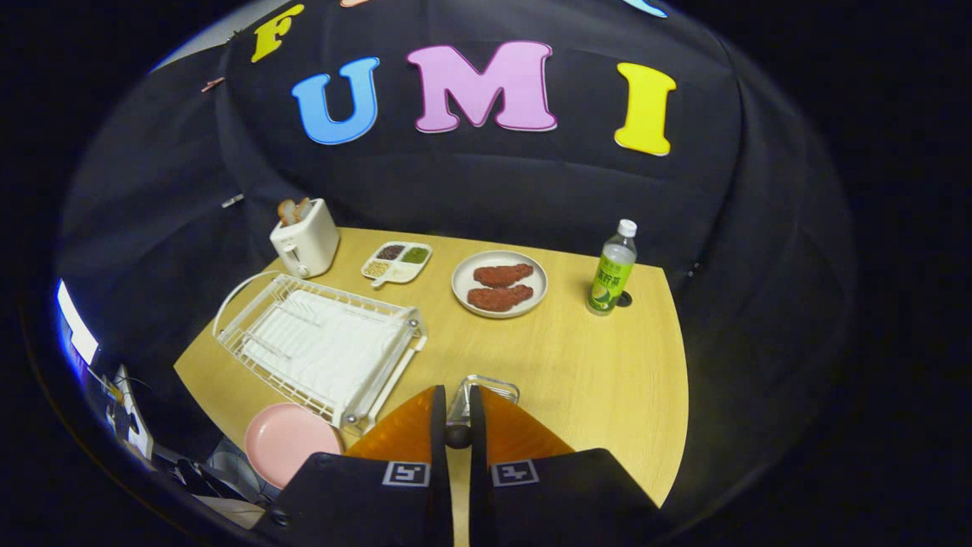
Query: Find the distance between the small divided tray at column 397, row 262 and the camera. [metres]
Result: It's roughly 0.661 metres from the lens.
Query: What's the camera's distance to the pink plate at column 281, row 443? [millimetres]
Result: The pink plate at column 281, row 443 sits about 306 millimetres away.
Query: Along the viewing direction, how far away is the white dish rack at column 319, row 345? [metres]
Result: That's 0.478 metres.
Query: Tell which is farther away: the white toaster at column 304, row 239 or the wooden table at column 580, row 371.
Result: Probably the white toaster.
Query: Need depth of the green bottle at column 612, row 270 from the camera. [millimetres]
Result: Looks like 419 millimetres.
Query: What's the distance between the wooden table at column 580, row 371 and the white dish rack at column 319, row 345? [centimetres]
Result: 48.2 centimetres
